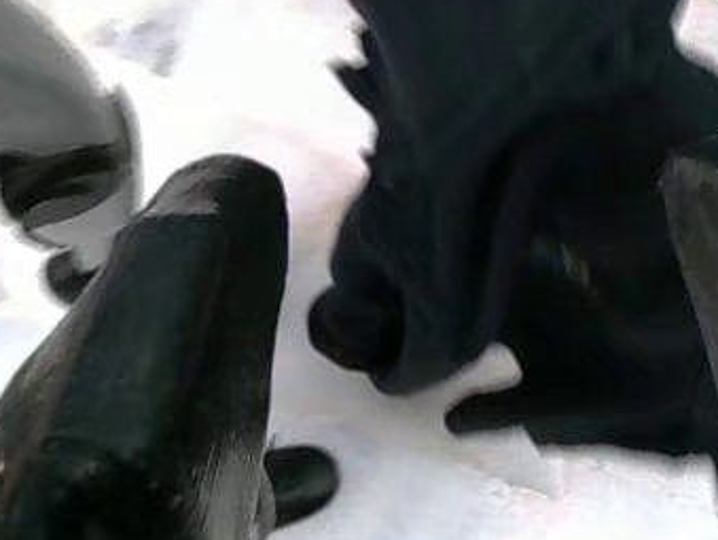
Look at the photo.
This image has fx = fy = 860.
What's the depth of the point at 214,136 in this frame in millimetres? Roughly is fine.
905 millimetres
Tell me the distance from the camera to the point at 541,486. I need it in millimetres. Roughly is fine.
799 millimetres
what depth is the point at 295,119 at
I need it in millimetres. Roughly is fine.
913 millimetres
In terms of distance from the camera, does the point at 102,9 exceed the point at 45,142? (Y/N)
Y
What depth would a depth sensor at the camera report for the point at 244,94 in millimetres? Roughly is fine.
925 millimetres
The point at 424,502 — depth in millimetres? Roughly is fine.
807 millimetres
